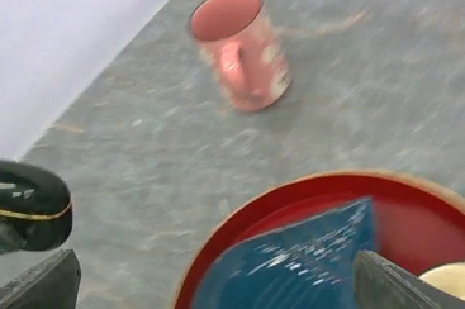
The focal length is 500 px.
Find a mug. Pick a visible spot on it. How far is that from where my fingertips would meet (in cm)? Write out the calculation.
Where the fingertips would meet: at (215, 262), depth ~ 14.9 cm
Mug: at (247, 77), depth ~ 54.1 cm
Ahead = object depth - fingertip depth = 54.1 - 14.9 = 39.2 cm
Right of the fingertips ~ 3.0 cm
Down from the fingertips ~ -14.7 cm
Total distance = sqrt(ahead**2 + right**2 + down**2) = sqrt(39.2**2 + 3.0**2 + (-14.7)**2) = 42.0 cm
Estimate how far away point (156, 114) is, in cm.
66.8
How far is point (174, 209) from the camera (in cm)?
56.5
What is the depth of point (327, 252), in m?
0.43
